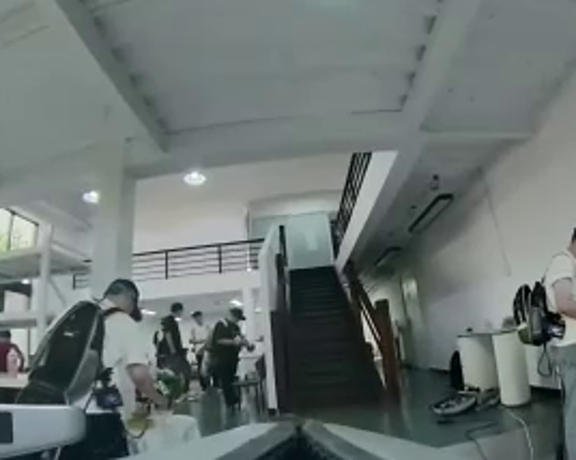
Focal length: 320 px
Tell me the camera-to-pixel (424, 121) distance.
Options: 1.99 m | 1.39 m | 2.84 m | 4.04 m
2.84 m
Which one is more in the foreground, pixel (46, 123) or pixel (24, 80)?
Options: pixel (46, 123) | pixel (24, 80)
pixel (24, 80)
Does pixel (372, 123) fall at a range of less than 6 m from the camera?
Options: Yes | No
Yes
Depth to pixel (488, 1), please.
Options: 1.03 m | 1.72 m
1.72 m
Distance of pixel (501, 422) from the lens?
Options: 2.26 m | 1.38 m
2.26 m
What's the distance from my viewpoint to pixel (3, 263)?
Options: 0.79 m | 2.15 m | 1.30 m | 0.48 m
2.15 m
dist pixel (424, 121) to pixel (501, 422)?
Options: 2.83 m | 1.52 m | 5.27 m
2.83 m
